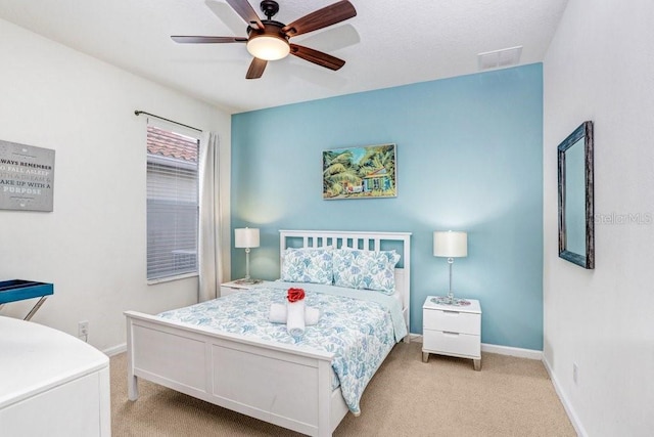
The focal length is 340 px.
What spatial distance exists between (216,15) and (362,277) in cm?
253

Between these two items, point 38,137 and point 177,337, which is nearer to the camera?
point 177,337

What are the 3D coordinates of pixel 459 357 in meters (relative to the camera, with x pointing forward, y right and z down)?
(3.13, 1.23, 1.29)

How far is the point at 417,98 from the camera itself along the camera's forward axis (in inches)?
141

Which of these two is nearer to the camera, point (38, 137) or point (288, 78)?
point (38, 137)

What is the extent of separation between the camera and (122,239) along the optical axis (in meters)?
3.31

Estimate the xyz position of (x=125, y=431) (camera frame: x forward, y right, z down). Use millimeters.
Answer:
(2064, -1234, 1300)

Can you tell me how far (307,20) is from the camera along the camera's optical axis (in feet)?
6.50

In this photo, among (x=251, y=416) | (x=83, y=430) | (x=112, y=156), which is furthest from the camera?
(x=112, y=156)

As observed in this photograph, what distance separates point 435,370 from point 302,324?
145 cm

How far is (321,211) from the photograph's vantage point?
4105 millimetres

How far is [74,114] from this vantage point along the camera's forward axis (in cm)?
293

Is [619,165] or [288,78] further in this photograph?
[288,78]

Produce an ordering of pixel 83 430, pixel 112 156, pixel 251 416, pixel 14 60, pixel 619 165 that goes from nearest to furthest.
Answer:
pixel 83 430, pixel 619 165, pixel 251 416, pixel 14 60, pixel 112 156

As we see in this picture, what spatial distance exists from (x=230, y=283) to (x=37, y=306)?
1884 millimetres

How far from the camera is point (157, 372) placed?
234 centimetres

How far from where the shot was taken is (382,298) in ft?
10.1

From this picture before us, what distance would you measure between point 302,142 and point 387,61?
1494mm

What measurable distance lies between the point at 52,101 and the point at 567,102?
3.95m

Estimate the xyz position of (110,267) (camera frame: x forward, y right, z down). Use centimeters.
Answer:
(320, -205, 47)

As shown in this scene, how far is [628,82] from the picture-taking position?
56.1 inches

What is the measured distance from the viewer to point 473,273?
11.0 feet

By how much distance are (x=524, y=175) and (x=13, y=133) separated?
4.29 meters
